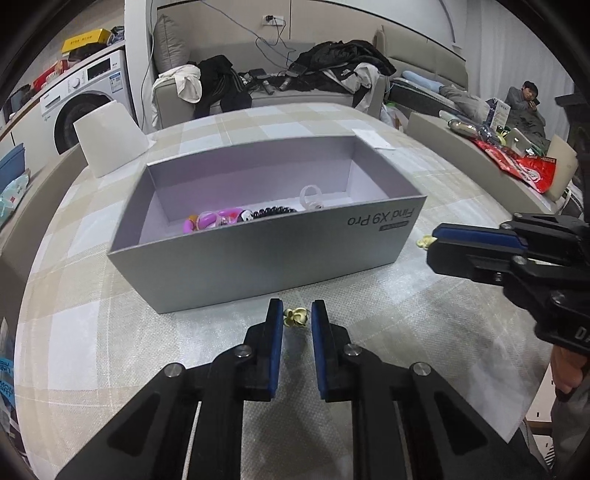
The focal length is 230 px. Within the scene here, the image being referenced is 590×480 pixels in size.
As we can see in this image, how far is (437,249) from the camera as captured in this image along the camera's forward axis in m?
0.094

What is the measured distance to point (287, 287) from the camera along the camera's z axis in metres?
0.146

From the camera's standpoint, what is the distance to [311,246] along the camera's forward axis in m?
0.119

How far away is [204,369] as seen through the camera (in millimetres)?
72

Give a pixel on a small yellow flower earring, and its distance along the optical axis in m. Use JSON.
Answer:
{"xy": [295, 318], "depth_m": 0.129}

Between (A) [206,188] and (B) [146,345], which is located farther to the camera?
(A) [206,188]

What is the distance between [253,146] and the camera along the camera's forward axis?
0.522 feet

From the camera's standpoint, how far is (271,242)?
108mm

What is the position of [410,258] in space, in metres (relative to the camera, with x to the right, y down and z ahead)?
(0.095, 0.005, 0.170)

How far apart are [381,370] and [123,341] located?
0.514ft

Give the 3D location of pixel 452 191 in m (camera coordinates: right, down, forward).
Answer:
(0.216, -0.084, 0.250)

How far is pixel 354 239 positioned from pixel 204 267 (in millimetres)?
83

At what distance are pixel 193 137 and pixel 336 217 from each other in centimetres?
35.8

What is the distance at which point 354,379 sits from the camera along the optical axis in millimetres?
67

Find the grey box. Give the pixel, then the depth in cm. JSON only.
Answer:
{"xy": [258, 255], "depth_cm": 11.2}

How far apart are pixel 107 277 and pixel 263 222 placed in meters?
0.161

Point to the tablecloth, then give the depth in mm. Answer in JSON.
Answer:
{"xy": [110, 332], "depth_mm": 116}

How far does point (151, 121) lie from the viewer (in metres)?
0.919

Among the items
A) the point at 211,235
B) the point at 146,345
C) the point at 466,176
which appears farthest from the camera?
the point at 466,176

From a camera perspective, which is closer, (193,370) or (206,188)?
(193,370)
